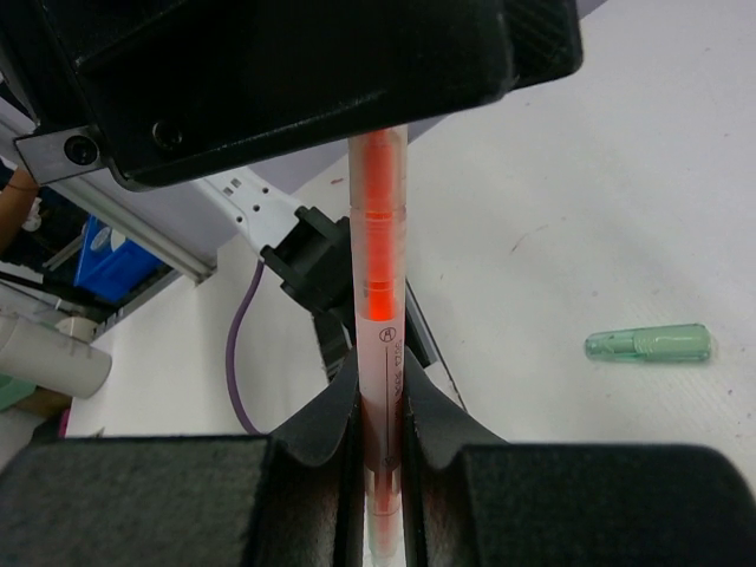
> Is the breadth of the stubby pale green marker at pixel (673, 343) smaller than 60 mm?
yes
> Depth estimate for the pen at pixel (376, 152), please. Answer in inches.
In this image, the depth of the pen at pixel (376, 152) is roughly 3 in.
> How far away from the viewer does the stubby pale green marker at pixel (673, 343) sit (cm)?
The stubby pale green marker at pixel (673, 343) appears at a camera distance of 34 cm.
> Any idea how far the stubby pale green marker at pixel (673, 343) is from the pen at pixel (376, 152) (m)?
The distance of the stubby pale green marker at pixel (673, 343) from the pen at pixel (376, 152) is about 0.35 m.
